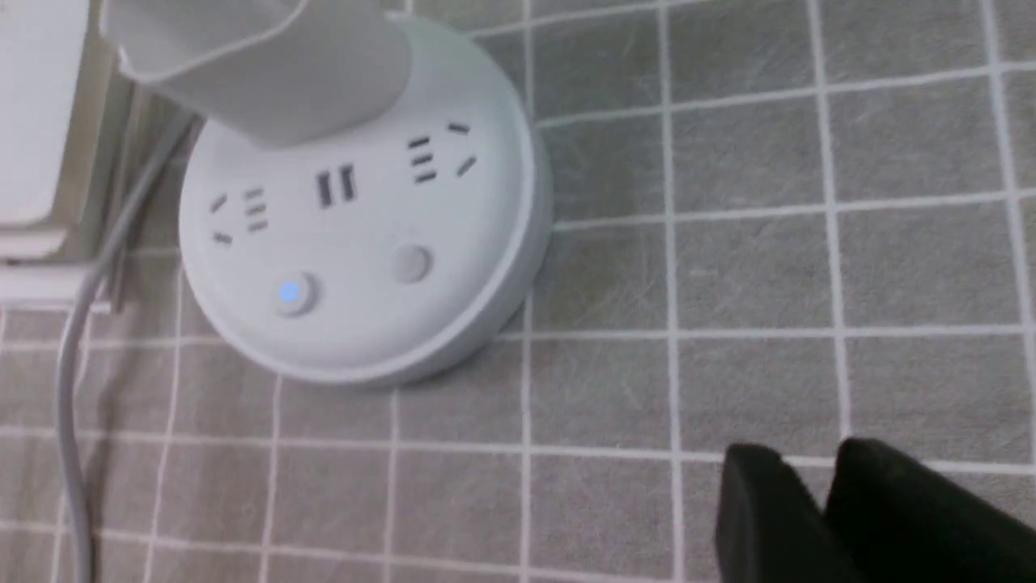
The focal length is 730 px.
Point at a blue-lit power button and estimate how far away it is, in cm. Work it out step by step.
Position in the image: (296, 286)
Edges: (295, 273), (295, 316)
Apparent size = 316 − 273 = 43 px
True size ≈ 1.5 cm
Depth = focal length × true size ÷ apparent size = 730 × 1.5 ÷ 43 = 25.5 cm
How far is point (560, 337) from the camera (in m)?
0.251
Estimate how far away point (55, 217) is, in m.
0.280
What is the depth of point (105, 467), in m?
0.290
